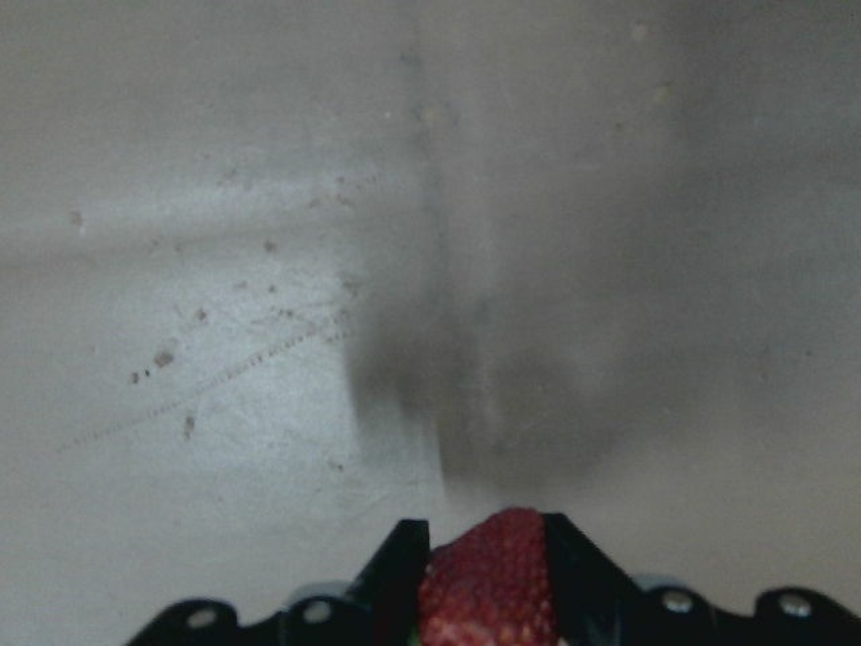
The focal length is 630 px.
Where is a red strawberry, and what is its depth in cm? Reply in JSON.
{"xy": [486, 586], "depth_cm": 12.0}
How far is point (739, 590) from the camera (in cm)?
17.4
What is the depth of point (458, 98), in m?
0.139
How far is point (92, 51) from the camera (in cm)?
13.6
